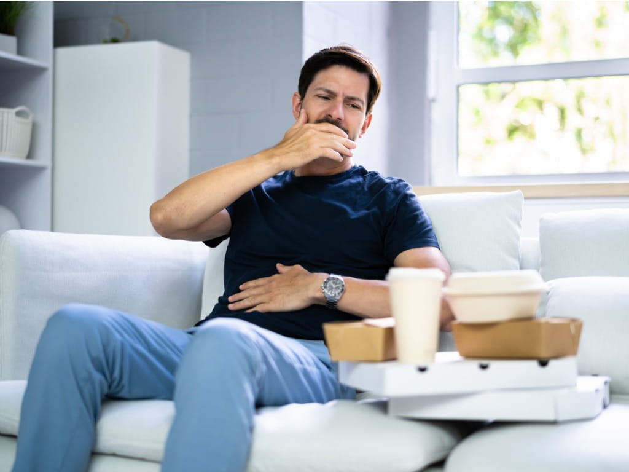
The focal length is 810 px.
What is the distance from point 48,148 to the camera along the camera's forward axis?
322 cm

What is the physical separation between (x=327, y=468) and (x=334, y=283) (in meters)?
0.55

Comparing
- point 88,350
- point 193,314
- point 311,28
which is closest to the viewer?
point 88,350

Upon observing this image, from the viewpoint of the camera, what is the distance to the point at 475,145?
3402 mm

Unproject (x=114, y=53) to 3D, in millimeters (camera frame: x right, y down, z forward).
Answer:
(-772, -703, 3141)

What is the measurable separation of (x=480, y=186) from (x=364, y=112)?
3.43 feet

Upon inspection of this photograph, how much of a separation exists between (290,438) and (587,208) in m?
1.97

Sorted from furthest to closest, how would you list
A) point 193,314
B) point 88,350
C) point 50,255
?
1. point 193,314
2. point 50,255
3. point 88,350

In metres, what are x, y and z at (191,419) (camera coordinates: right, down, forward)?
(-0.18, 0.27, 1.18)

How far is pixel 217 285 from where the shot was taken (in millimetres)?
2125

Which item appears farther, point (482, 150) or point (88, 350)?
point (482, 150)

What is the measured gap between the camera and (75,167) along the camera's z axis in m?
3.22

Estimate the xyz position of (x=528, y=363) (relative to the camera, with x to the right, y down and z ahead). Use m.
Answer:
(0.32, 0.19, 1.21)

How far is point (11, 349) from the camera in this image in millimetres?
1733

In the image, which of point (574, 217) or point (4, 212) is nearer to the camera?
point (574, 217)

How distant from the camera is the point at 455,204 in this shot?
1.99 meters

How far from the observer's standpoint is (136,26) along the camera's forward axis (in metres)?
3.28

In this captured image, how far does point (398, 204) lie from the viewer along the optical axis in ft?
6.18

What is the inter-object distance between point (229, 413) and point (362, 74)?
1099 mm

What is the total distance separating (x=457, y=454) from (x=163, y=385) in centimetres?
57

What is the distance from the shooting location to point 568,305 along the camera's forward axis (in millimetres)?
1648

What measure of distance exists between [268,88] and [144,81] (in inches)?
19.0

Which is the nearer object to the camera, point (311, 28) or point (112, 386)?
point (112, 386)
